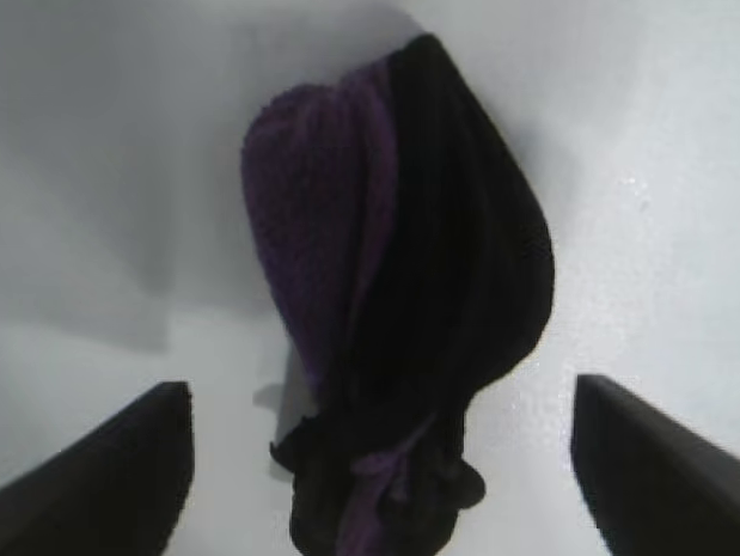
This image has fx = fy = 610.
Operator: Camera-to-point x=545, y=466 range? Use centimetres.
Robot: 18.0 centimeters
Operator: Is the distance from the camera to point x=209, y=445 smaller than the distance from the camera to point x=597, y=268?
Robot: no
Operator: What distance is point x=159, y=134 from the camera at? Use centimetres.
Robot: 13.9 centimeters
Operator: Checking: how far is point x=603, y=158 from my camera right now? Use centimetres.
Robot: 14.0 centimeters
